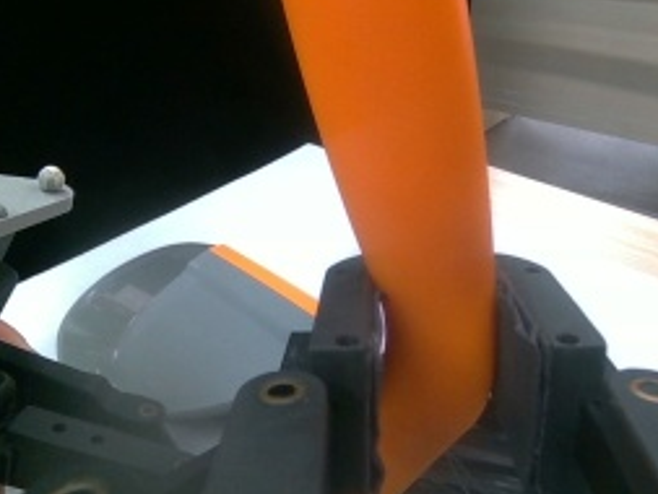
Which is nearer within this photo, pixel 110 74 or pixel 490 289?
pixel 490 289

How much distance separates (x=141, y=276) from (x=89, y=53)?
1.601 feet

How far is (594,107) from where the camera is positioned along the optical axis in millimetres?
1450

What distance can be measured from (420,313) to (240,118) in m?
0.909

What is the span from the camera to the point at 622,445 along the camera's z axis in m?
0.060

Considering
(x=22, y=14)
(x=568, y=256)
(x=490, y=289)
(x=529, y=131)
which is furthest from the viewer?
(x=529, y=131)

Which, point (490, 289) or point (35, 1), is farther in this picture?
point (35, 1)

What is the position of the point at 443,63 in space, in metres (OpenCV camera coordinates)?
(0.016, -0.025, 0.078)

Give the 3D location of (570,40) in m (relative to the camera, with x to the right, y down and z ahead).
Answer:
(0.624, -0.531, 1.416)

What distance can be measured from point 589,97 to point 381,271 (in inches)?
61.88

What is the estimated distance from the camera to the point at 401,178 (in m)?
0.083

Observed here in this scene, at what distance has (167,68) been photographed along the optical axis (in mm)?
857

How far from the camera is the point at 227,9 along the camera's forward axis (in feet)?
2.930

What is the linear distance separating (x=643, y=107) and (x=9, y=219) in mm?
1531

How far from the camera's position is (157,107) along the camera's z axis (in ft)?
2.834

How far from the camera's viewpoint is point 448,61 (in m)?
0.078

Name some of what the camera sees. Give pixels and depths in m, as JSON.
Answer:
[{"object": "dustpan", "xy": [144, 321], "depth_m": 0.397}, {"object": "orange brush", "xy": [404, 180], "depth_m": 0.083}]

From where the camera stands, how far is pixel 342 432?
75 mm
